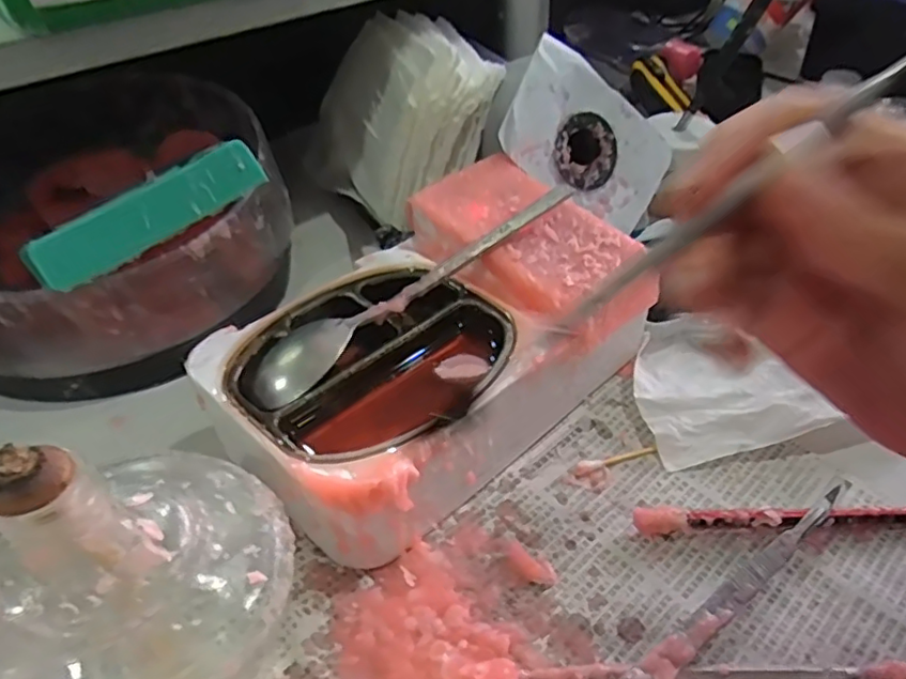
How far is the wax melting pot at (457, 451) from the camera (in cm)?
28.6
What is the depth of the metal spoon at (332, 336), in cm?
27.5
